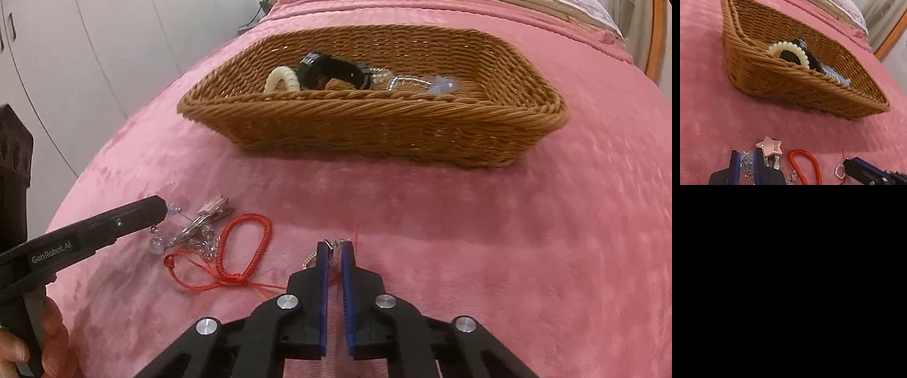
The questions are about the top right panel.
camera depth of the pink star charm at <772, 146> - 16cm.
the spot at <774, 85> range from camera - 18cm.
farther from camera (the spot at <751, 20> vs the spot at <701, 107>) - The spot at <751, 20>.
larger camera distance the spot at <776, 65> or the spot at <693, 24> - The spot at <693, 24>.
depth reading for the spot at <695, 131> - 13cm.
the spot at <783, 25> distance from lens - 31cm.
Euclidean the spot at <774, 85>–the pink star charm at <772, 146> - 6cm.
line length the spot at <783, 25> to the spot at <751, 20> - 6cm.
